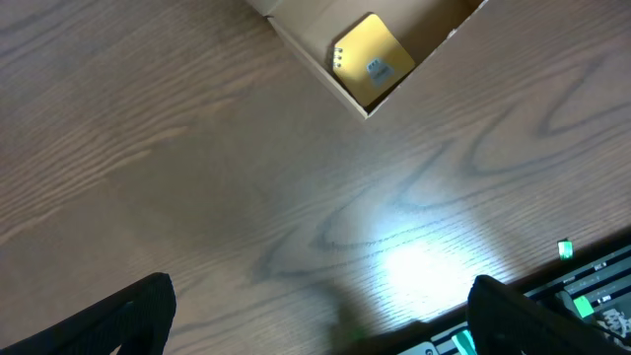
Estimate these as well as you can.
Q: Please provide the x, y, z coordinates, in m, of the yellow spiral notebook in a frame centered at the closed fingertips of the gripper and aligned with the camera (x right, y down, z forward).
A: (0.066, -0.171, 0.284)
